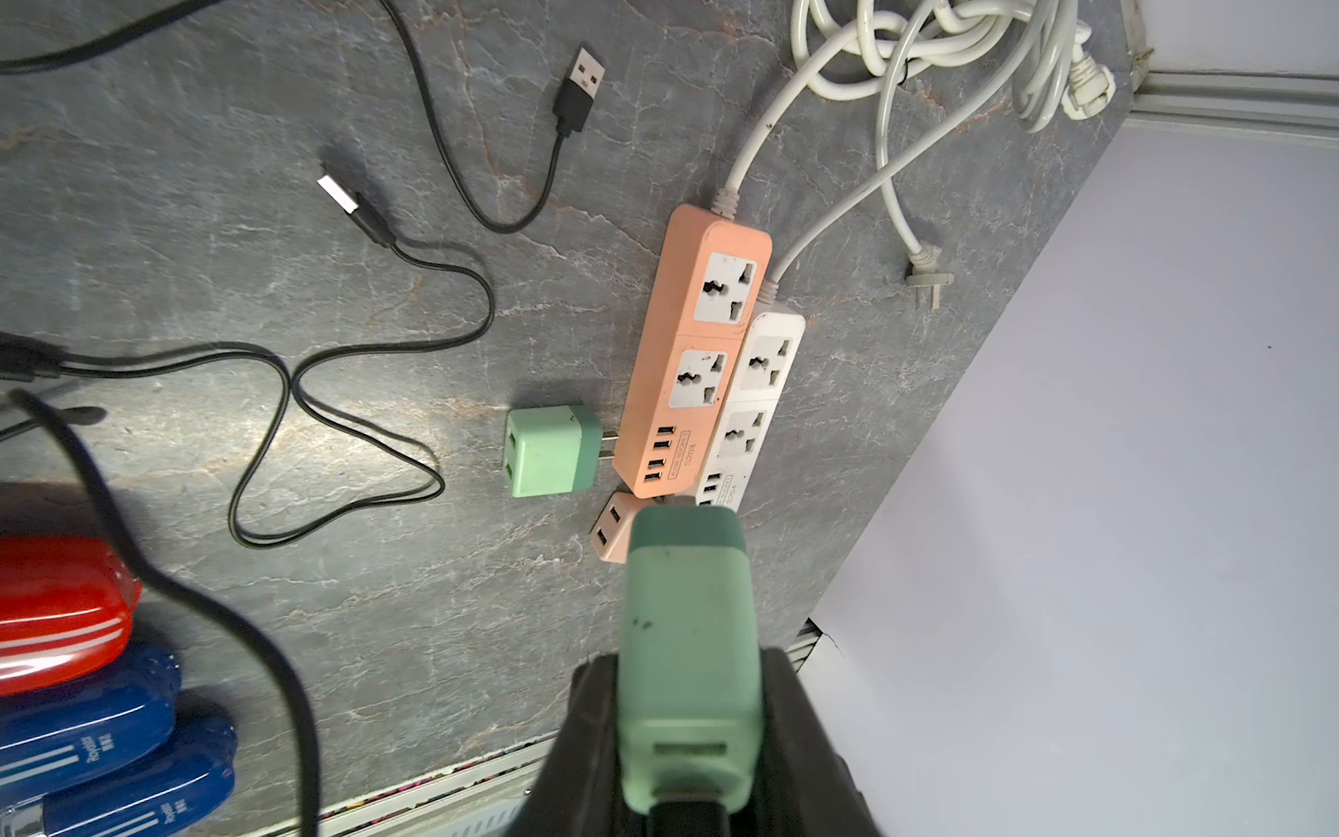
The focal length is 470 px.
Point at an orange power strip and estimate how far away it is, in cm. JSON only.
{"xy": [713, 254], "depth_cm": 23.4}
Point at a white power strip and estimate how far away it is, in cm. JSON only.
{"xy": [774, 335], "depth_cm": 28.8}
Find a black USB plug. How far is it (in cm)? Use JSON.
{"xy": [579, 88], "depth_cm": 19.1}
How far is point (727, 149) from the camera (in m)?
0.246
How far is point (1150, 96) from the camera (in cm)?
47.9
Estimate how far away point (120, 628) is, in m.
0.175
